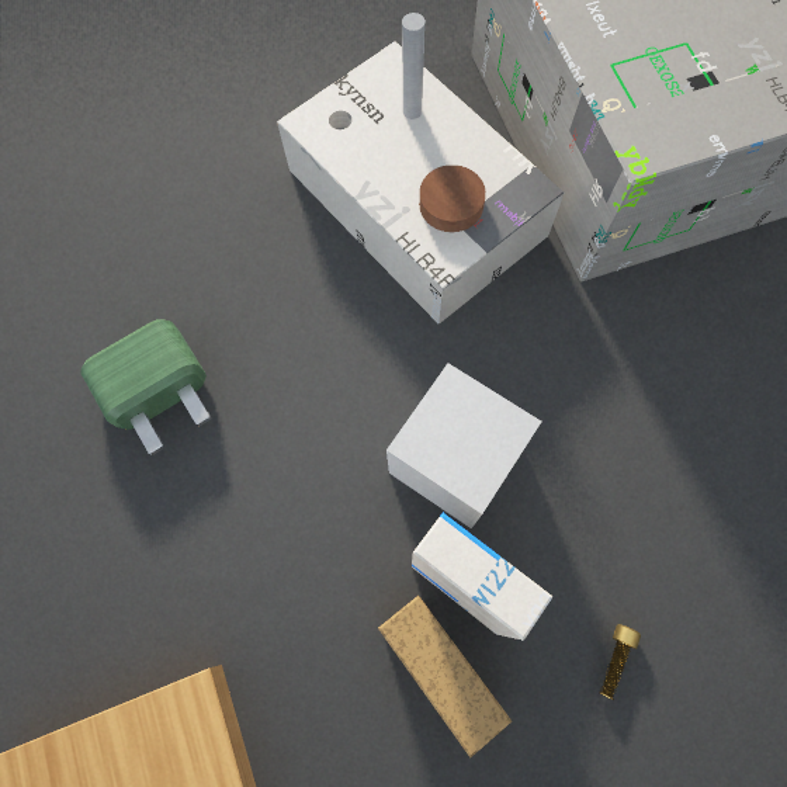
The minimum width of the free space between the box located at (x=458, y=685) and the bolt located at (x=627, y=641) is 3.7 centimeters.
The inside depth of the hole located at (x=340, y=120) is 1.1 centimeters.
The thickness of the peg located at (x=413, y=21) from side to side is 0.9 centimeters.
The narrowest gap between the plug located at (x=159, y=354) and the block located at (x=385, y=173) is 9.2 centimeters.
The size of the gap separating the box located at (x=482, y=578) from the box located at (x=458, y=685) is 0.8 centimeters.
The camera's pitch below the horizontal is 71 deg.
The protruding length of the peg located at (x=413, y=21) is 4.7 centimeters.
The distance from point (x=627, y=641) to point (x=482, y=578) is 8.4 centimeters.
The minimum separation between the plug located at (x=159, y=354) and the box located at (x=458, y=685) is 10.9 centimeters.
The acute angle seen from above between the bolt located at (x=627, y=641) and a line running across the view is 65 deg.
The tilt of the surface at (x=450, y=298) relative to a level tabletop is 90 deg.
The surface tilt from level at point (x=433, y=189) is 0 deg.
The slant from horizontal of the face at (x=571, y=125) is 90 deg.
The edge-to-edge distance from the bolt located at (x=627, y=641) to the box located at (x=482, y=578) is 3.7 centimeters.
